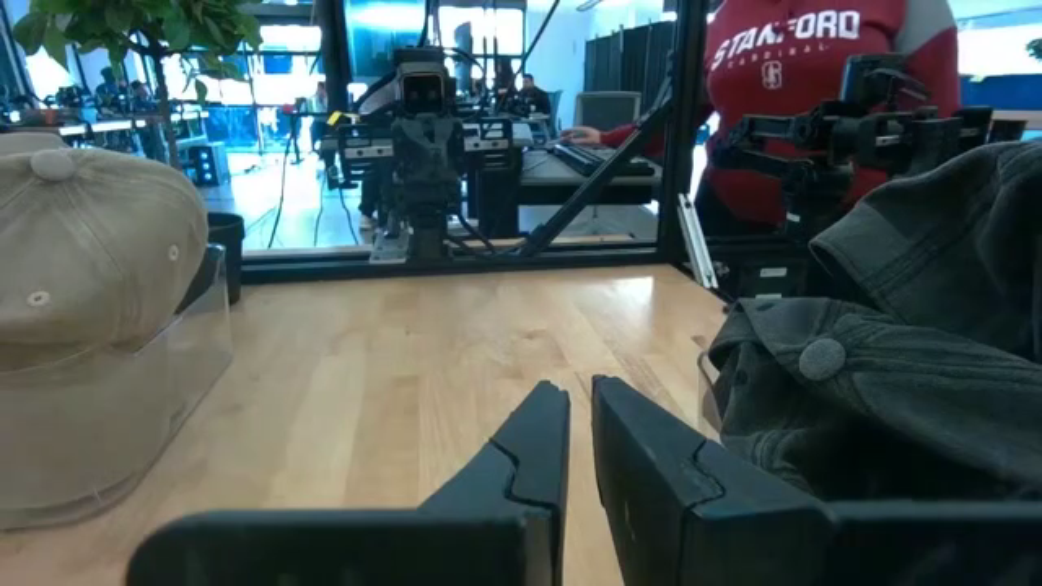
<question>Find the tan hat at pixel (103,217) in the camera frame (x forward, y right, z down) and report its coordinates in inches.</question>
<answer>(11.4, -9.2, -1.8)</answer>
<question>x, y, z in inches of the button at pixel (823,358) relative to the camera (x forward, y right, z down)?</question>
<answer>(7.7, 4.4, 0.9)</answer>
